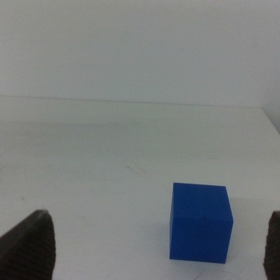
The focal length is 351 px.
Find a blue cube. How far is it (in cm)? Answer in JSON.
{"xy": [201, 222], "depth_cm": 28.6}
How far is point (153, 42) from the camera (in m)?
0.601
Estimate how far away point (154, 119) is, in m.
0.585
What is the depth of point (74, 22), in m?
0.589
